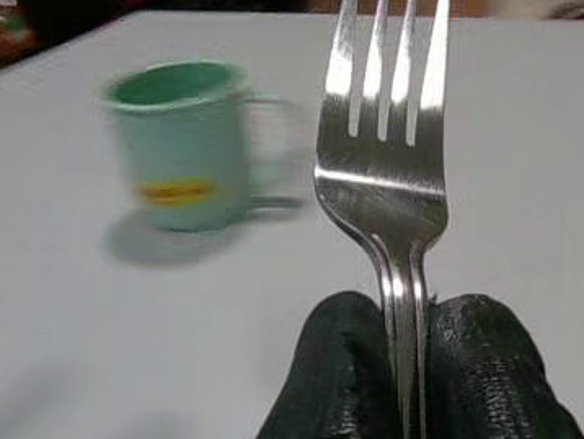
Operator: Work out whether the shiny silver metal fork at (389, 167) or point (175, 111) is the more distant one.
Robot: Point (175, 111)
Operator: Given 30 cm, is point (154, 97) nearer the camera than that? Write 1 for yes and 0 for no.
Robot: 0
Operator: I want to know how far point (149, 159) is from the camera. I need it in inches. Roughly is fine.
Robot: About 15 in
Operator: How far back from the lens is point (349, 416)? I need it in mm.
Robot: About 64 mm
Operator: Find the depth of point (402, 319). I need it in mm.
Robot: About 96 mm
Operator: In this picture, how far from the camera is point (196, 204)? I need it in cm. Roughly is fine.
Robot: About 39 cm
